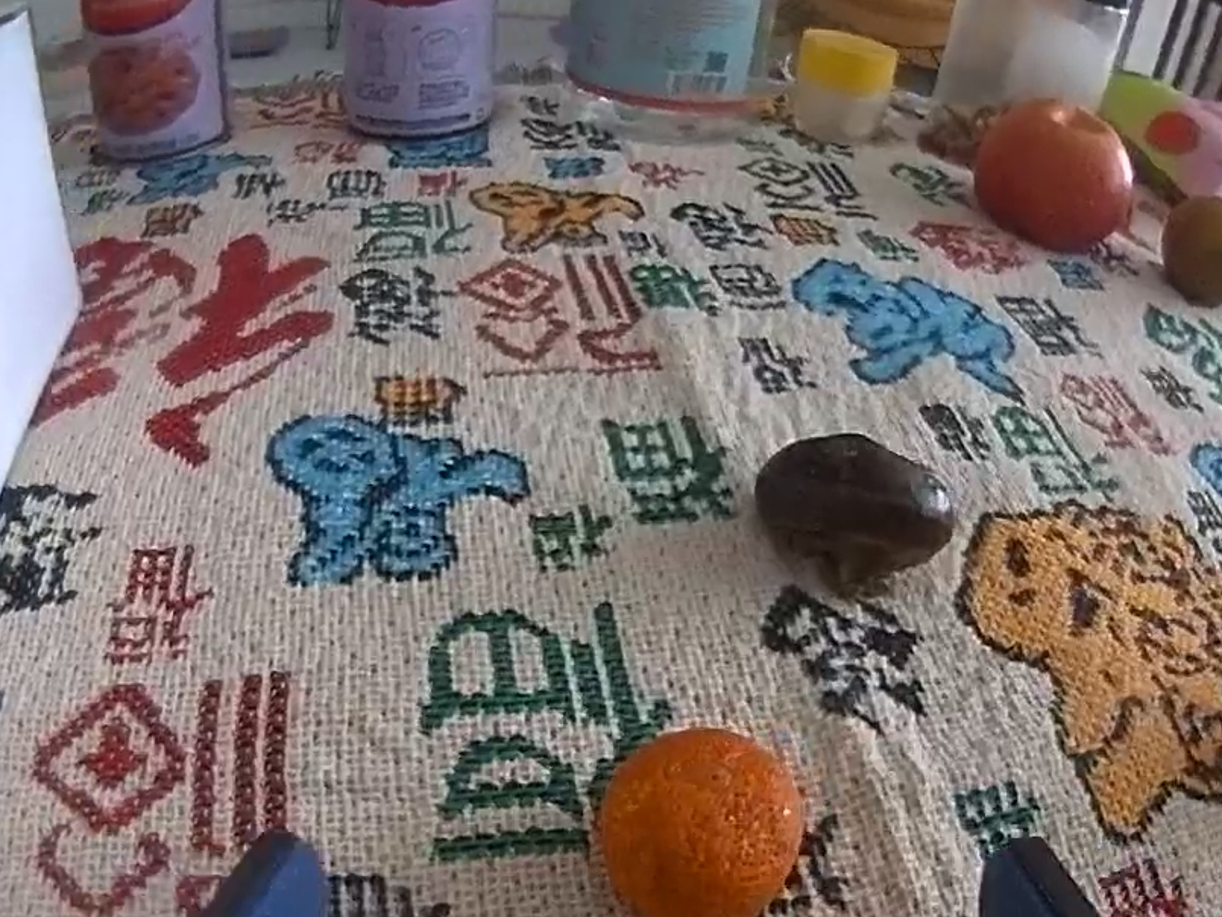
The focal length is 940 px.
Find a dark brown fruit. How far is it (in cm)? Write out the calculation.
Pixel: (852, 510)
Opposite edges: (769, 459), (931, 557)
Span in pixels = √((931 - 769)² + (557 - 459)²) = 189 px
True span ≈ 3.9 cm
Depth = focal length × true span / span in pixels = 940 × 3.9 / 189 = 19.4 cm
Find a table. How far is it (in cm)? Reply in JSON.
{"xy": [506, 530], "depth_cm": 20.2}
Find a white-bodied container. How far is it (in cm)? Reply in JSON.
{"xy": [1031, 29], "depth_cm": 35.2}
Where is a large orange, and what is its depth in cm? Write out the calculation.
Pixel: (700, 829)
Opposite edges: (595, 830), (803, 830)
Span in pixels = 803 - 595 = 208 px
True span ≈ 3.2 cm
Depth = focal length × true span / span in pixels = 940 × 3.2 / 208 = 14.5 cm
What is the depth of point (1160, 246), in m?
0.381
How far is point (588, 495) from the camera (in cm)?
21.3
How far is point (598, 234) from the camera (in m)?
0.301
